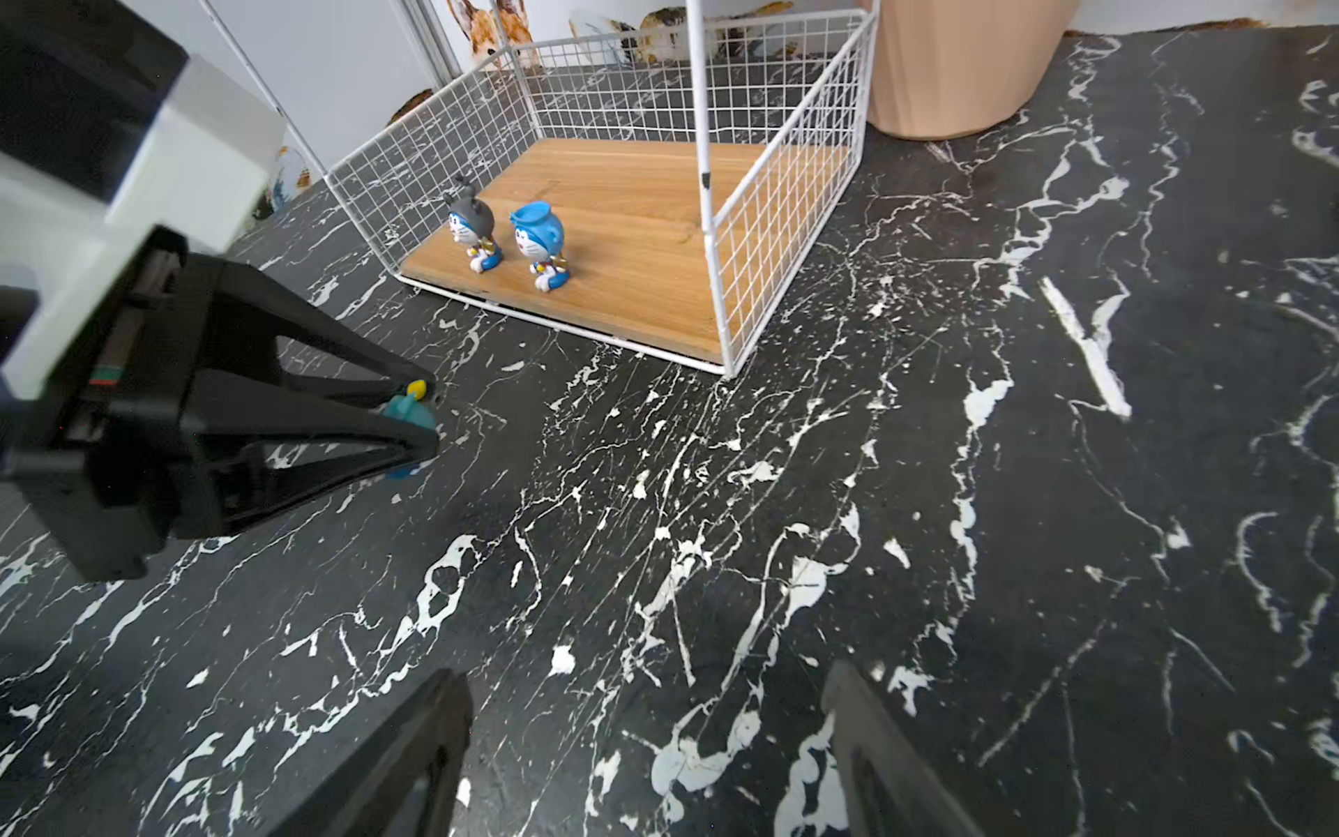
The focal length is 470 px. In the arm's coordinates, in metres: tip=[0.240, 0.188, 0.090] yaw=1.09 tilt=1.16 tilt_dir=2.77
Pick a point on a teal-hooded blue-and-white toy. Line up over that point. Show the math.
Teal-hooded blue-and-white toy: at (537, 224)
Going straight down, the gripper lands at: (709, 746)
Error right in the image ≈ -0.075 m
Error up in the image ≈ 0.232 m
Image right, in the arm's axes = (cos(yaw), sin(yaw)) = (cos(1.09), sin(1.09)) = (0.462, 0.887)
Image up, in the arm's axes = (-sin(yaw), cos(yaw)) = (-0.887, 0.462)
Move = error right × image right + error up × image up = -0.075 × (0.462, 0.887) + 0.232 × (-0.887, 0.462) = (-0.240, 0.041) m
Target = tip + move = (0.240, 0.188) + (-0.240, 0.041) = (0.000, 0.229) m
Length of the move = √((-0.240)² + 0.041²) = 0.243 m
Lined up already (within 0.02 m)? 0.243 ≥ 0.02, so no
